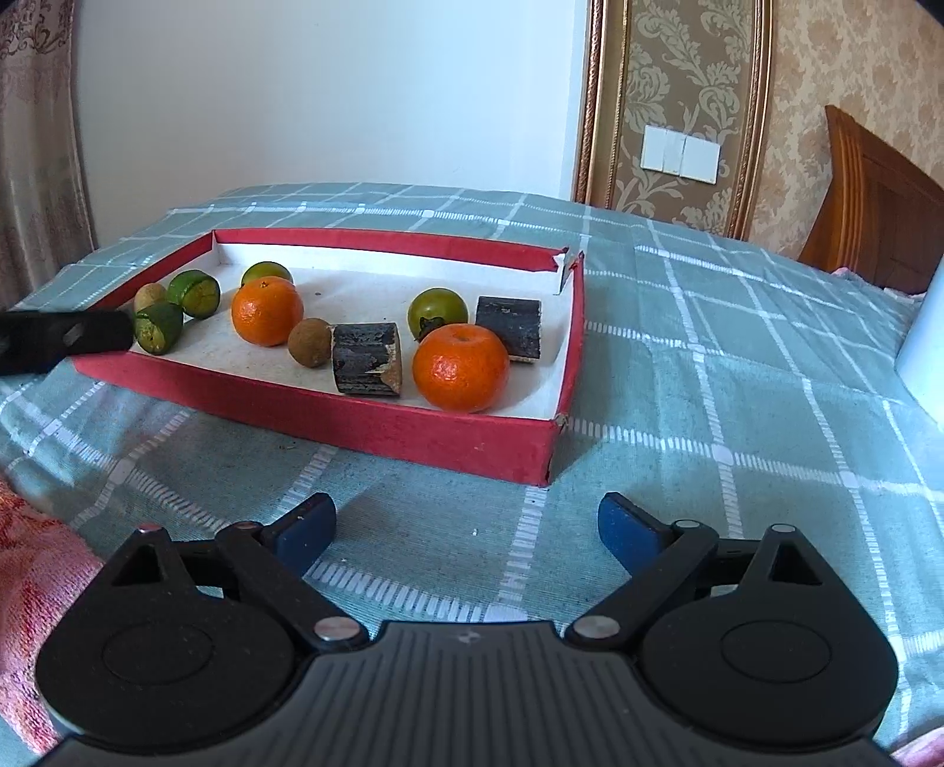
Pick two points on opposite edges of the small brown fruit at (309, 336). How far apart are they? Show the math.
True size ≈ 2.6 cm
Edge pixels: (309, 318), (309, 367)
Size in pixels = 367 - 318 = 49 px
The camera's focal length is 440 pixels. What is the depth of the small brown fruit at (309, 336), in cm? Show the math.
Depth = focal length · true size / size in pixels = 440 · 2.6 / 49 = 23.3 cm
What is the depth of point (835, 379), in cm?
25.1
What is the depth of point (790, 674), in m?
0.037
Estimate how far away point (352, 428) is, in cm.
16.8
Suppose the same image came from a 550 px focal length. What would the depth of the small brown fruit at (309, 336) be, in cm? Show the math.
Depth = focal length · true size / size in pixels = 550 · 2.6 / 49 = 29.2 cm
